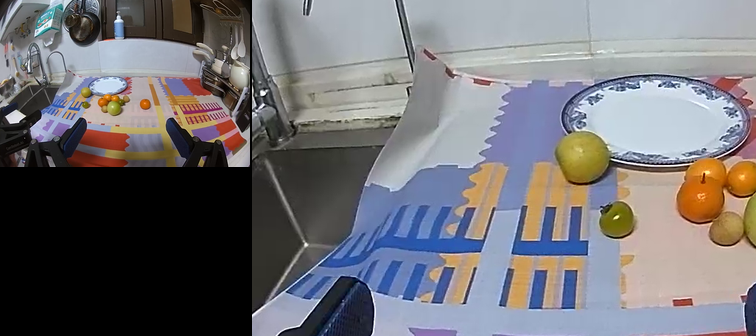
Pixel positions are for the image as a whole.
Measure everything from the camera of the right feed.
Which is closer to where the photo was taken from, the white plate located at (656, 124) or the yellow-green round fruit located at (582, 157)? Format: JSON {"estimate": "yellow-green round fruit"}
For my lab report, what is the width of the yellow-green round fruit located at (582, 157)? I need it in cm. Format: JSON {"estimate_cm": 4.8}
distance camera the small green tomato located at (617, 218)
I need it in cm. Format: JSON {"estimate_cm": 35.7}
